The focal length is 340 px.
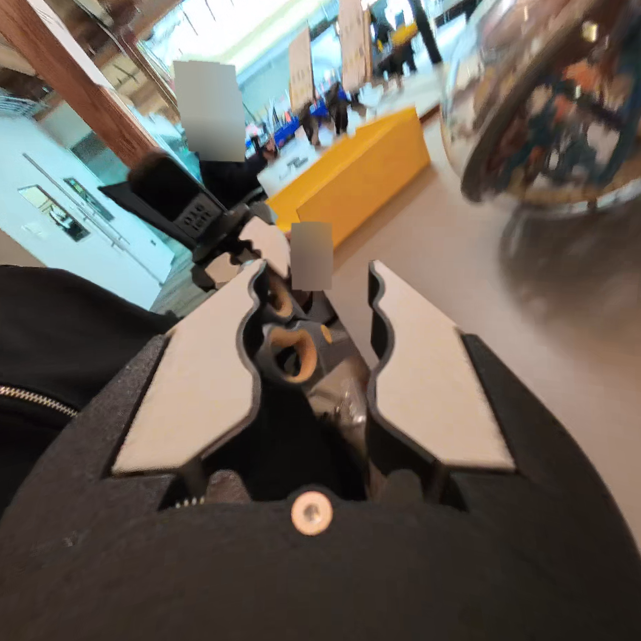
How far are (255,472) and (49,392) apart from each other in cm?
15.0

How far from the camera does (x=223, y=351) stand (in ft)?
0.292

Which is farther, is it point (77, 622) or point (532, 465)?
point (532, 465)

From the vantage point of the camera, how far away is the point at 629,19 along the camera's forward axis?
0.192m

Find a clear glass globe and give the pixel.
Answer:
(577, 66)

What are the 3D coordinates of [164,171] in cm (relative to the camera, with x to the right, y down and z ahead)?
(-13.0, -12.5, 27.5)

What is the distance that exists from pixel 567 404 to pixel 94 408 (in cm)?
24.7

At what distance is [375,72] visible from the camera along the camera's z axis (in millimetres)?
3874

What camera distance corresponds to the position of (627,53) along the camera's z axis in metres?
0.202

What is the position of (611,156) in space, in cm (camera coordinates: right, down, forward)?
(20.9, -12.0, 23.8)

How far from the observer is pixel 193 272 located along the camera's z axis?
1.003 feet

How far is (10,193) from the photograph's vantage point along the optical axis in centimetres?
368.5

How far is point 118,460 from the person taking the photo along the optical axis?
0.065 meters

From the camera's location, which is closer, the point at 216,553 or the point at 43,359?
the point at 216,553

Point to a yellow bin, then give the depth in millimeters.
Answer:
[356, 180], 556 millimeters

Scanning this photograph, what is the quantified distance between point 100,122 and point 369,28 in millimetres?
1323

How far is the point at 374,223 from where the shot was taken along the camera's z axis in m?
0.571

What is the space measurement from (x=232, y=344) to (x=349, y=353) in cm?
32.4
